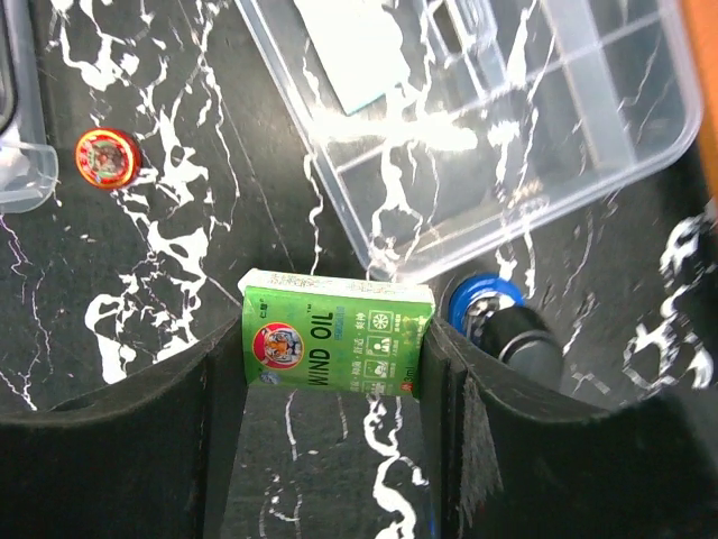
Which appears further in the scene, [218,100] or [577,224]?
[577,224]

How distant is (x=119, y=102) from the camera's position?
0.621 ft

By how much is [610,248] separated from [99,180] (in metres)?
0.24

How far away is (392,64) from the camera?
7.56 inches

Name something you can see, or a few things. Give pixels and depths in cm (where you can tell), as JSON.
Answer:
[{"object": "blue-capped bottle", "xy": [482, 304], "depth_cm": 21.1}, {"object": "clear compartment tray", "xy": [539, 146]}, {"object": "small red round tin", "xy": [107, 157], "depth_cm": 18.7}, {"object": "green Wind Oil box", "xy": [337, 326], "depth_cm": 12.9}, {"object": "black marbled worktop", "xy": [168, 257], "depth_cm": 20.6}]

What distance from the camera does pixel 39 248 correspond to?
201 mm

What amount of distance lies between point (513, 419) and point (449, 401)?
3.8 centimetres

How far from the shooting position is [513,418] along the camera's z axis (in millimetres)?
63

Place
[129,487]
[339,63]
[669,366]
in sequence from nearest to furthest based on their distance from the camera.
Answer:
1. [129,487]
2. [339,63]
3. [669,366]

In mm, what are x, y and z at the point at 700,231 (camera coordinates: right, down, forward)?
(172, -21, 221)

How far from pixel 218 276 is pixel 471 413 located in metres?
0.16

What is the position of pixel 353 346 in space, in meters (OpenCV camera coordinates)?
(-0.002, 0.021, 0.130)

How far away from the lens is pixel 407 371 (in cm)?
13.3

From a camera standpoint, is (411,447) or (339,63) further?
(411,447)

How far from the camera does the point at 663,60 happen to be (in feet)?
0.61

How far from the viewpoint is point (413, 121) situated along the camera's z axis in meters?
0.20

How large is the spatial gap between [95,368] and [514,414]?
0.716 ft

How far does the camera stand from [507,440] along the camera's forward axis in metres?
0.07
